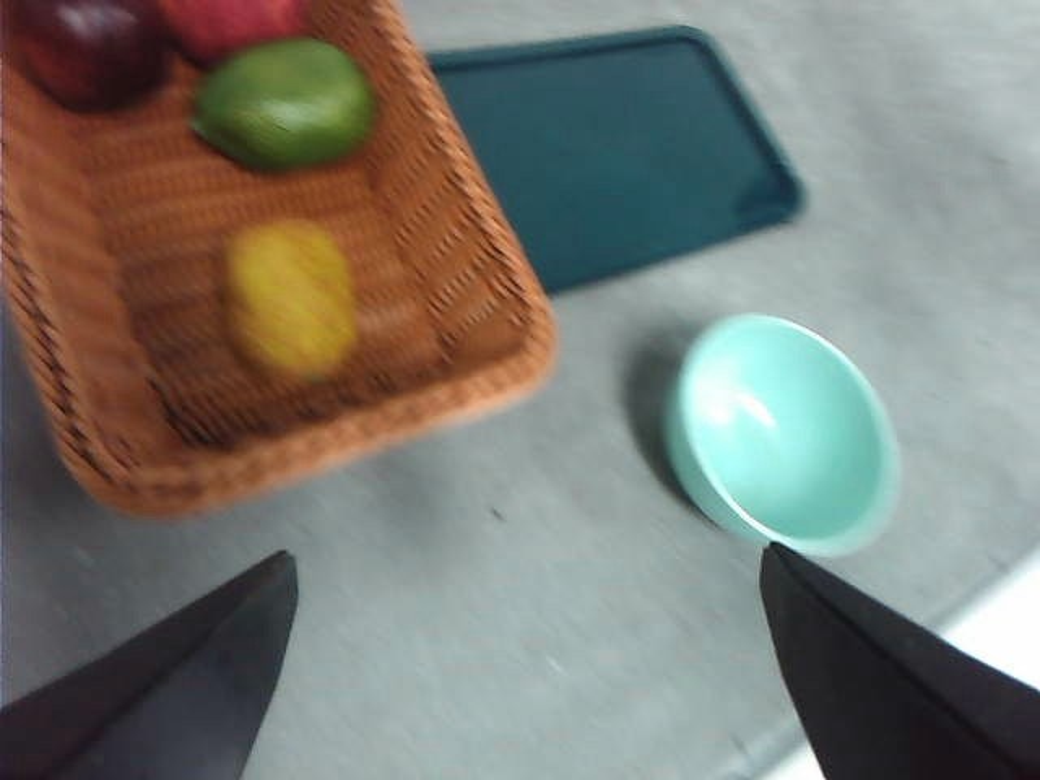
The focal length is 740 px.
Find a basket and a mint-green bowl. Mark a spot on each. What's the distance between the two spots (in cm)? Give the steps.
Basket: pixel (488, 309), depth ≈ 34.7 cm
Mint-green bowl: pixel (784, 431), depth ≈ 43.5 cm
Gap across the image ≈ 18.0 cm
Depth gap = 43.5 - 34.7 = 8.8 cm
Distance = √(gap across the image² + depth gap²) = √(18.0² + 8.8²) = 20.0 cm
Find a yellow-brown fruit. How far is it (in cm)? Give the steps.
Position in the image: (291, 299)
Edges: (285, 219), (297, 383)
Apparent span = √((297 - 285)² + (383 - 219)²) = 164 px
Actual span ≈ 7.0 cm
Distance = focal length · actual span / apparent span = 740 · 7.0 / 164 = 31.6 cm
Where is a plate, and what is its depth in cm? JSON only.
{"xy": [610, 147], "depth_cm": 46.7}
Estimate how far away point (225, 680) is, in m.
0.099
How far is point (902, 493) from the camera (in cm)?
45.2
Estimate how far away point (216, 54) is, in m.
0.345
